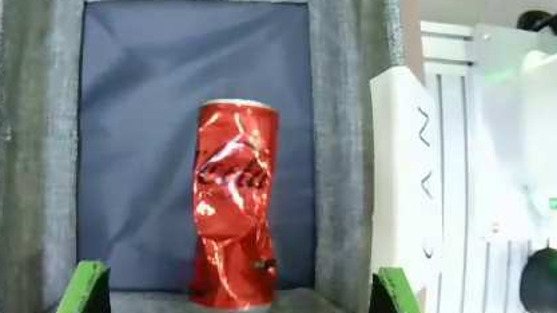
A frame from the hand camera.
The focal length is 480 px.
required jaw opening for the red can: 43 millimetres.
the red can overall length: 119 millimetres.
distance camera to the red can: 280 millimetres.
